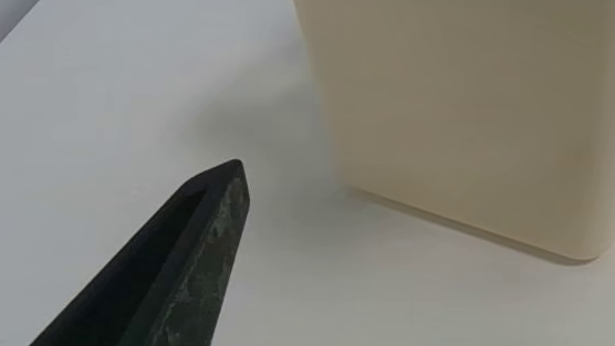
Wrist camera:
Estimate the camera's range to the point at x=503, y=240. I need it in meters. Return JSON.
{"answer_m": 0.25}
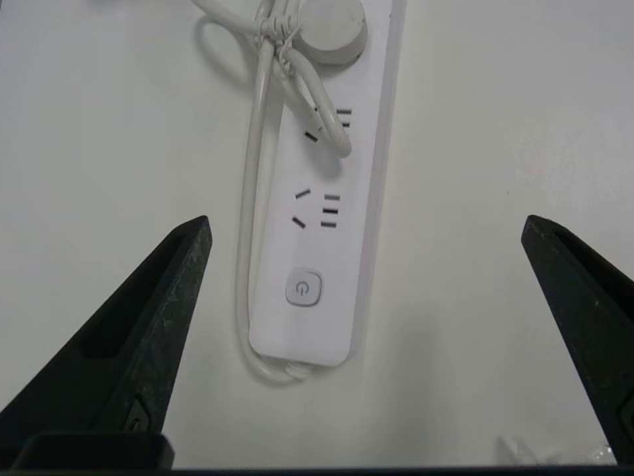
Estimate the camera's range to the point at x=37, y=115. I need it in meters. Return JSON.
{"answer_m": 0.30}
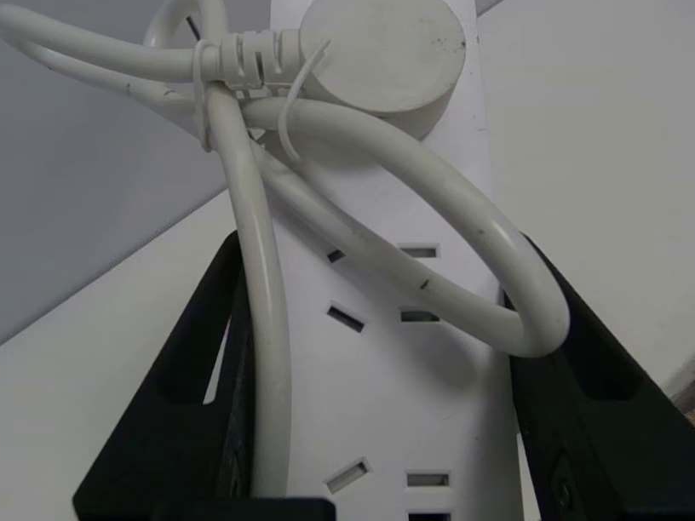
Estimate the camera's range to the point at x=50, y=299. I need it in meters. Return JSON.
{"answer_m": 0.48}
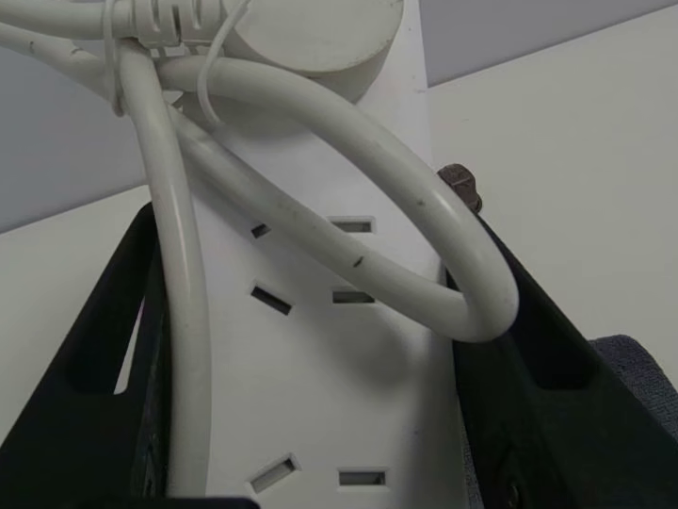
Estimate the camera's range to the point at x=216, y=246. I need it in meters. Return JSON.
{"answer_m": 0.12}
